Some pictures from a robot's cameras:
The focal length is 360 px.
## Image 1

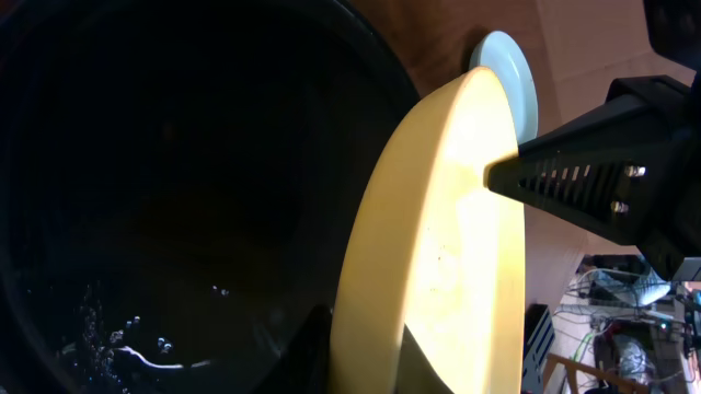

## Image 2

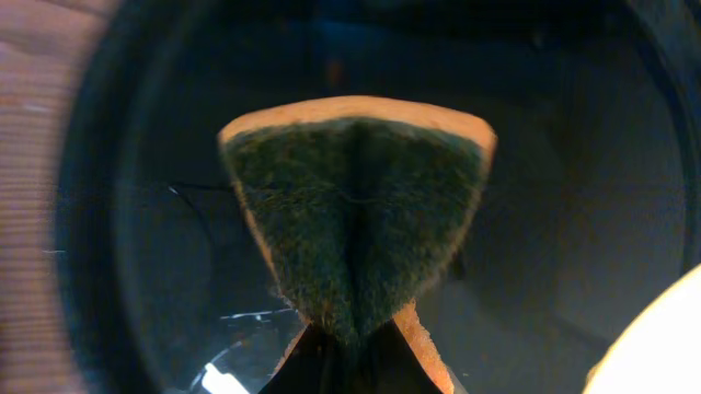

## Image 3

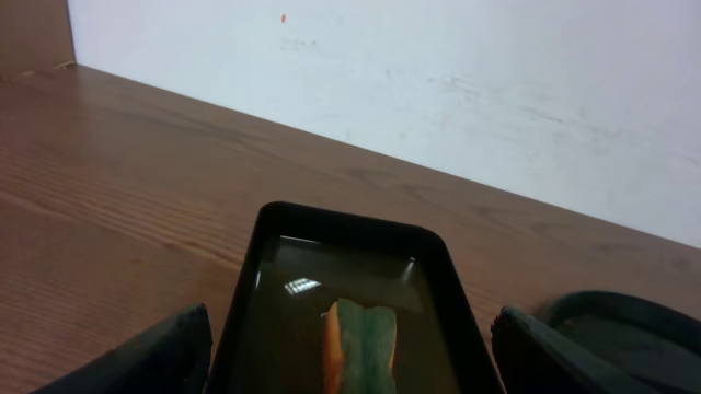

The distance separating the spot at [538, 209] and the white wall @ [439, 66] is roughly 28.8 centimeters.
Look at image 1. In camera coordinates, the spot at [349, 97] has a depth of 32.5 centimeters.
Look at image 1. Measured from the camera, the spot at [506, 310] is 20.9 centimeters away.
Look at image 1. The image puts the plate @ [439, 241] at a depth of 15.9 centimeters.
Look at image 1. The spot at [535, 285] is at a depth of 58.8 centimeters.
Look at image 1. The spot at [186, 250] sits 21.5 centimeters from the camera.
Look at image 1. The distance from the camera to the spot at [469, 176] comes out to 17.7 centimeters.
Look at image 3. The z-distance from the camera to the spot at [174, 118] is 54.6 centimeters.
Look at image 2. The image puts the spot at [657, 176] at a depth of 21.7 centimeters.
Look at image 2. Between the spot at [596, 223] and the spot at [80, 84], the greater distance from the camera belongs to the spot at [596, 223].
